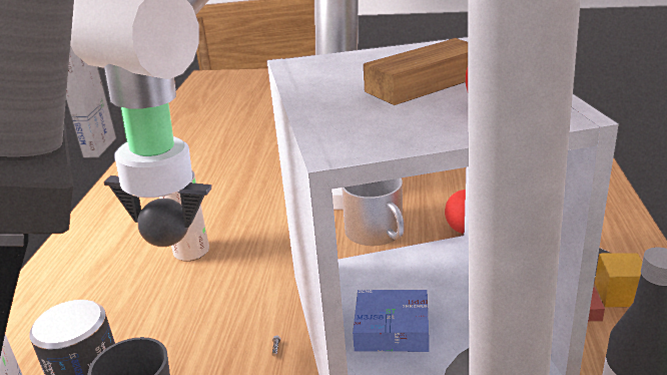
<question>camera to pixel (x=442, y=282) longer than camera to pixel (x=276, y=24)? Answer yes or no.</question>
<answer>No.</answer>
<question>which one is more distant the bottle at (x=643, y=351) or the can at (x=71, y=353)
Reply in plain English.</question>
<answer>Looks like the can.</answer>
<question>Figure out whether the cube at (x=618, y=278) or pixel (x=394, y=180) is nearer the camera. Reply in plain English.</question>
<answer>The cube at (x=618, y=278) is nearer.</answer>
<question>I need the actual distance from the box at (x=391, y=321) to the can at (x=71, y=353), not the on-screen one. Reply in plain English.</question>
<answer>It's about 13.3 in.</answer>
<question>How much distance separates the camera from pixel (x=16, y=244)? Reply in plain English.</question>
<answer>Around 11.3 in.</answer>
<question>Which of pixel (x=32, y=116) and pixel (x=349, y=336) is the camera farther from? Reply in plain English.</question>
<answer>Probably pixel (x=349, y=336).</answer>
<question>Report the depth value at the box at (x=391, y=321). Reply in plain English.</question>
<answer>Maybe 28.9 in.</answer>
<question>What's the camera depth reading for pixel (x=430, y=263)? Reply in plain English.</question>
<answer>It's 34.4 in away.</answer>
